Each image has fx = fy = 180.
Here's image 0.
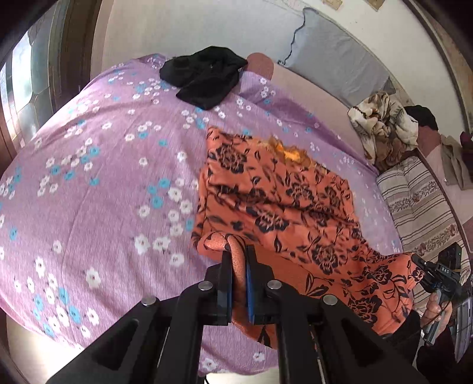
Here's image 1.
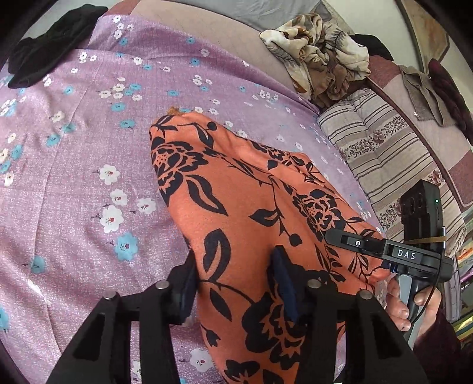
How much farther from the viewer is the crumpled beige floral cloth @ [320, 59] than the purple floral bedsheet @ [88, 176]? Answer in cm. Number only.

33.4

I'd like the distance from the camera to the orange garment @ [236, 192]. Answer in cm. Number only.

13.0

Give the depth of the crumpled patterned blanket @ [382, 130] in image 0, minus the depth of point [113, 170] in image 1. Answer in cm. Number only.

48.6

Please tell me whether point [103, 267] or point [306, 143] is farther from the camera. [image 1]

point [306, 143]

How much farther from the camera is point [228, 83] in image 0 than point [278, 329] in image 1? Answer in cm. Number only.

43.9

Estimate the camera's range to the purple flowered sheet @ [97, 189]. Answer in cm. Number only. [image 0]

22.8

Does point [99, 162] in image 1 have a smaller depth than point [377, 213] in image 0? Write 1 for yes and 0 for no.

1

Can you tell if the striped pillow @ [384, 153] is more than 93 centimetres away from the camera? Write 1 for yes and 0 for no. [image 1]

0

